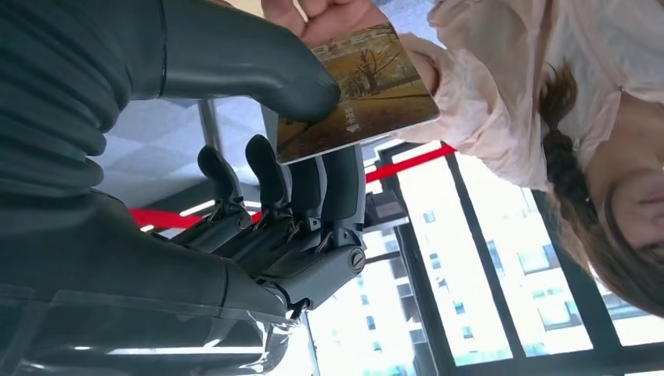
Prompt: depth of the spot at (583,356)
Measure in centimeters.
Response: 269.9 cm

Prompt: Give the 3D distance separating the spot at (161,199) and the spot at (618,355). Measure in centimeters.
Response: 426.2 cm

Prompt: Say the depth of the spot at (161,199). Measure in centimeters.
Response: 346.9 cm

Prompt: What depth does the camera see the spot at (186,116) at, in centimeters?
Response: 209.2 cm

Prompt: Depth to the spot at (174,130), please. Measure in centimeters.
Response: 220.6 cm

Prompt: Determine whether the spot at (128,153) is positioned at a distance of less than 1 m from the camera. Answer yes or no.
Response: no

